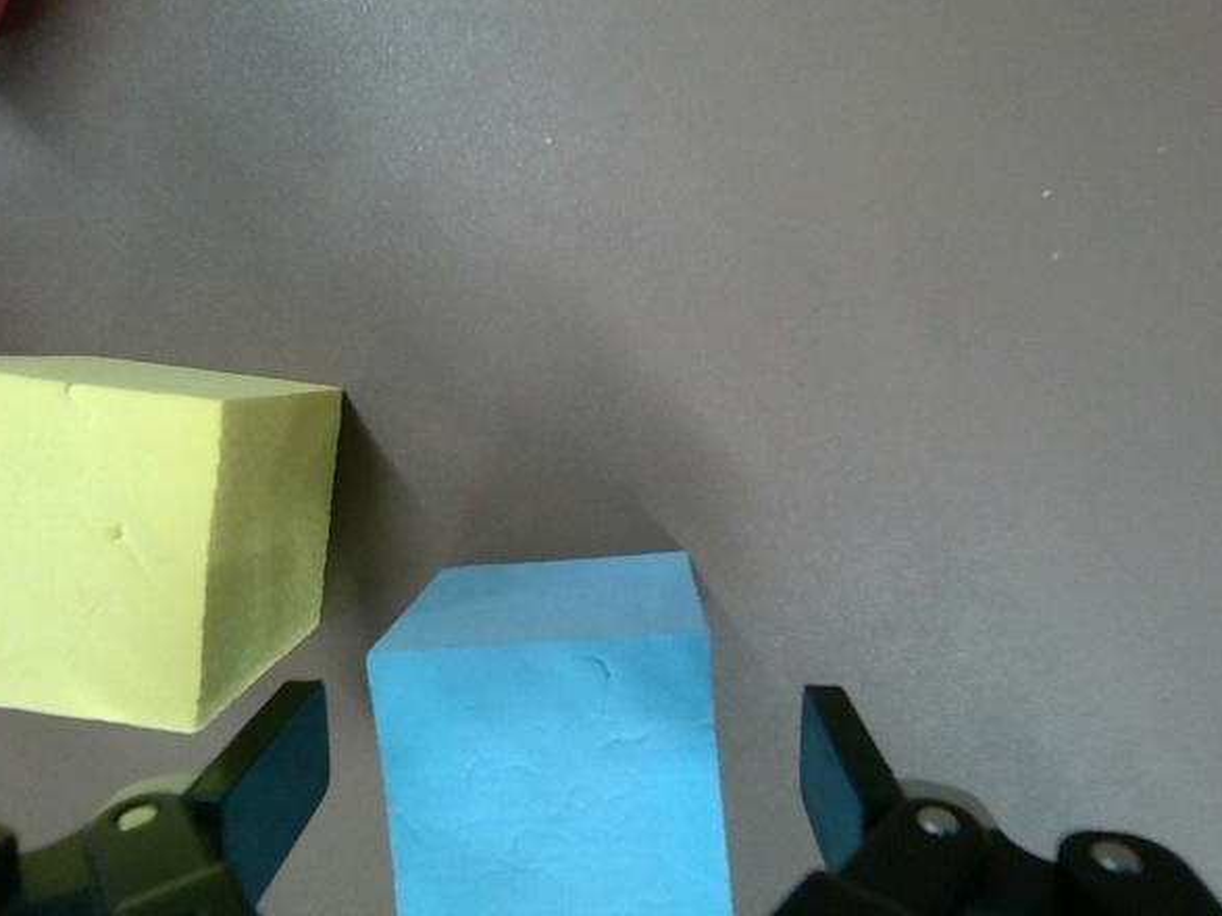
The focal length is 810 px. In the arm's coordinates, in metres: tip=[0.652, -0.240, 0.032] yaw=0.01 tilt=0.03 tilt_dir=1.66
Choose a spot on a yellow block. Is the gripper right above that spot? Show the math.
Yellow block: at (138, 509)
Going straight down, the gripper lands at: (563, 730)
Offset right in the image ≈ -0.071 m
Offset up in the image ≈ 0.051 m
Image right, in the arm's axes = (cos(yaw), sin(yaw)) = (cos(0.01), sin(0.01)) = (1.000, 0.010)
Image up, in the arm's axes = (-sin(yaw), cos(yaw)) = (-0.010, 1.000)
Move = offset right × image right + offset up × image up = -0.071 × (1.000, 0.010) + 0.051 × (-0.010, 1.000) = (-0.072, 0.050) m
New position = tip + move = (0.652, -0.240) + (-0.072, 0.050) = (0.580, -0.190) m
Distance to move = √((-0.072)² + 0.050²) = 0.088 m
Lined up (within 0.02 m)? 0.088 ≥ 0.02, so no
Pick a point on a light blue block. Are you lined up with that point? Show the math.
Light blue block: at (546, 692)
Going straight down, the gripper lands at: (563, 730)
Offset right in the image ≈ -0.002 m
Offset up in the image ≈ 0.017 m
Image right, in the arm's axes = (cos(yaw), sin(yaw)) = (cos(0.01), sin(0.01)) = (1.000, 0.010)
Image up, in the arm's axes = (-sin(yaw), cos(yaw)) = (-0.010, 1.000)
Move = offset right × image right + offset up × image up = -0.002 × (1.000, 0.010) + 0.017 × (-0.010, 1.000) = (-0.002, 0.017) m
New position = tip + move = (0.652, -0.240) + (-0.002, 0.017) = (0.650, -0.223) m
Distance to move = √((-0.002)² + 0.017²) = 0.017 m
Lined up (within 0.02 m)? 0.017 < 0.02, so yes
